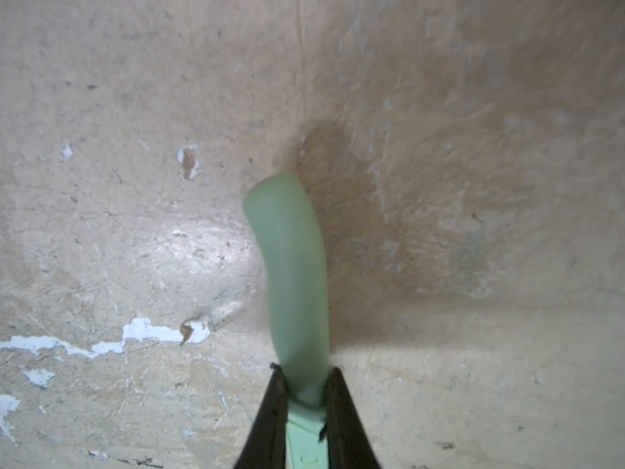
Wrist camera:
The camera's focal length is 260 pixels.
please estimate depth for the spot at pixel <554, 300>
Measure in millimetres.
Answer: I'd estimate 96 millimetres.
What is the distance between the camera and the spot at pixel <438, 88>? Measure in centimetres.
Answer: About 7.1 centimetres.
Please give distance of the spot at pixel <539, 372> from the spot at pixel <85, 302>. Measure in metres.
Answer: About 0.184 metres.
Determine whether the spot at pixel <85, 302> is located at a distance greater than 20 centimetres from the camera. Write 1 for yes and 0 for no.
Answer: 0
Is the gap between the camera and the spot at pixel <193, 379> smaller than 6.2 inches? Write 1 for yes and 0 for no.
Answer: 1
